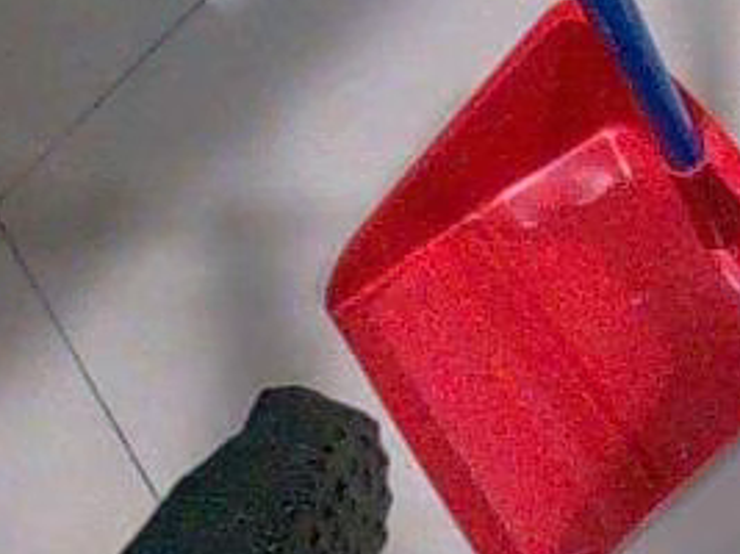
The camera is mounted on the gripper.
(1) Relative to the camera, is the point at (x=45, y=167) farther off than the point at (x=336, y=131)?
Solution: Yes
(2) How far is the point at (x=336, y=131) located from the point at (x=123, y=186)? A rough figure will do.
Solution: 18 cm
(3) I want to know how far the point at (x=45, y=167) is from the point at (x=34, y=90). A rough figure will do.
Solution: 7 cm
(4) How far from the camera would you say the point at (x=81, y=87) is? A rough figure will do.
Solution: 90 cm
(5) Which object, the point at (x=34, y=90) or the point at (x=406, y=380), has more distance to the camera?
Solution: The point at (x=34, y=90)
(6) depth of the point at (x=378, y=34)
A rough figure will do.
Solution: 78 cm
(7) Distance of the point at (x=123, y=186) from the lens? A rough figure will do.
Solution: 86 cm
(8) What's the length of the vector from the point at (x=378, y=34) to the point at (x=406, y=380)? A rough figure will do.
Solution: 25 cm
